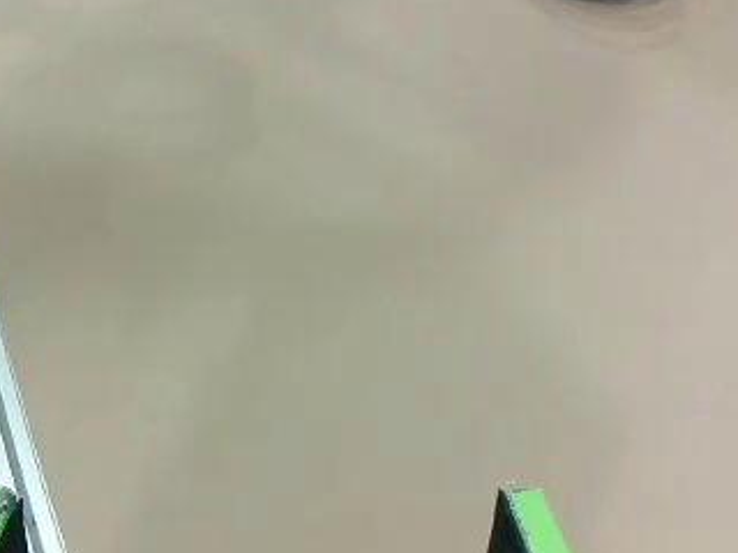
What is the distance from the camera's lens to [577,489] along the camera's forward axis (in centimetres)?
36.2

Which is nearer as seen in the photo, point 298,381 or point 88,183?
point 298,381

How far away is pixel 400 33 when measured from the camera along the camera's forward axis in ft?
1.75

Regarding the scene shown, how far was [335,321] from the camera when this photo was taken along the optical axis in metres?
0.41

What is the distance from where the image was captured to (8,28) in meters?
0.55

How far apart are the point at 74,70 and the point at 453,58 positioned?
24.7cm

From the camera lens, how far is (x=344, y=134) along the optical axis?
1.574 feet

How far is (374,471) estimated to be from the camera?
14.41 inches

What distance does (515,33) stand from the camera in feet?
1.75

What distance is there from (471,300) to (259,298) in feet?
0.35

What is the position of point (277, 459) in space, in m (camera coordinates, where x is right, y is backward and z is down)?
(-0.040, -0.367, 0.082)

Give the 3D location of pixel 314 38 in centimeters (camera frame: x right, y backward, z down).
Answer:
(-3.3, -53.0, -15.5)

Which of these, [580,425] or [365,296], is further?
[365,296]

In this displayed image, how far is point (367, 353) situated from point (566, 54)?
25.6 cm

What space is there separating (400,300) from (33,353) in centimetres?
18.7

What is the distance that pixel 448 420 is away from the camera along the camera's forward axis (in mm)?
381

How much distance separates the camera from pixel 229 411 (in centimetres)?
38.1

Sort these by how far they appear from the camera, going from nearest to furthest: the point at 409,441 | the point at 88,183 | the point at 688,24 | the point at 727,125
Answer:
1. the point at 409,441
2. the point at 88,183
3. the point at 727,125
4. the point at 688,24

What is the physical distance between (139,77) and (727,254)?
371 millimetres

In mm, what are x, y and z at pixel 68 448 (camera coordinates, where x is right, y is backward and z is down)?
(-139, -367, 81)

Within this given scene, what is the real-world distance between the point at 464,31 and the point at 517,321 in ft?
0.73

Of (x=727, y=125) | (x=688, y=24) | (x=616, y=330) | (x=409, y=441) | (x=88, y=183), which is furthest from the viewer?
(x=688, y=24)

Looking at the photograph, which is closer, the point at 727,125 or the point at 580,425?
the point at 580,425
